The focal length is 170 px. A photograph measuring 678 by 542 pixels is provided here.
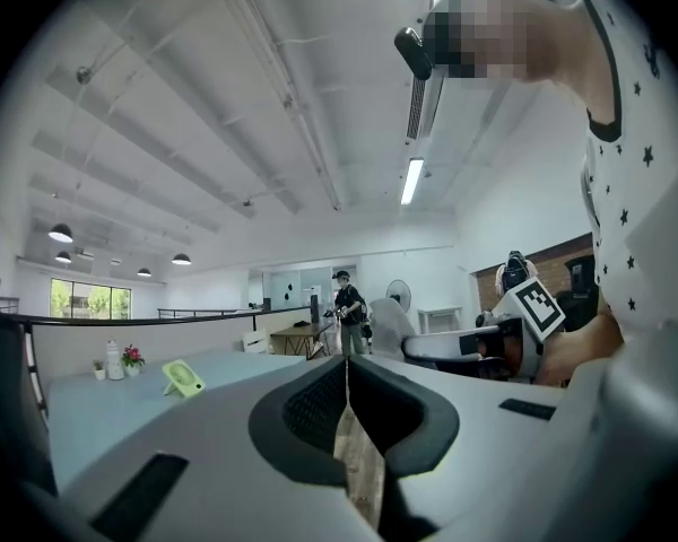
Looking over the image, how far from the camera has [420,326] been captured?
3.400 m

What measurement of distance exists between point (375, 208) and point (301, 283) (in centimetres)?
335.7

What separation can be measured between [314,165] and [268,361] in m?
2.969

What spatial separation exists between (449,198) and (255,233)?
538.3 centimetres

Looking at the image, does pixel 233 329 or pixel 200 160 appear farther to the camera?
pixel 200 160

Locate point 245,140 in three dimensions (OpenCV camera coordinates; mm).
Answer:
(-1528, -2128, 2179)

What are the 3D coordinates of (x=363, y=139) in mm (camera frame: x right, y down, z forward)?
(379, -2120, 2319)

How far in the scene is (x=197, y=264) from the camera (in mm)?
4955

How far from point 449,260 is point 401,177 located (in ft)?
7.361

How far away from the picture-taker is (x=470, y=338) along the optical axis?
0.136 m

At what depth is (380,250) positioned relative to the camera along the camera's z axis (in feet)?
13.369

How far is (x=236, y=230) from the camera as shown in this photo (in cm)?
492.5

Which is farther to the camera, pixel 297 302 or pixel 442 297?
pixel 297 302

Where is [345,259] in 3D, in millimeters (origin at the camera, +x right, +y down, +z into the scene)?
(166, -320, 4538)

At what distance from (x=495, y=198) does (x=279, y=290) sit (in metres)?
6.379

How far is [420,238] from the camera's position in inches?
153.54

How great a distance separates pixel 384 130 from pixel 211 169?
3.292 metres

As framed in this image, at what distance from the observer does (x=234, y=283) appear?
481.0 cm

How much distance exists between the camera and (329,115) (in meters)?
1.901

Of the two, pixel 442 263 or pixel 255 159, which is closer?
pixel 255 159

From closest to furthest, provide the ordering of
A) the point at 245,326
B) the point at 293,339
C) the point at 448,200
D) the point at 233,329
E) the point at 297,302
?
the point at 233,329 → the point at 245,326 → the point at 293,339 → the point at 448,200 → the point at 297,302

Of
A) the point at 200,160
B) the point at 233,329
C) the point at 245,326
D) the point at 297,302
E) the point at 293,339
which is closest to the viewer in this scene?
the point at 233,329

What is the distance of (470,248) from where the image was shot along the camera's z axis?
329.4cm
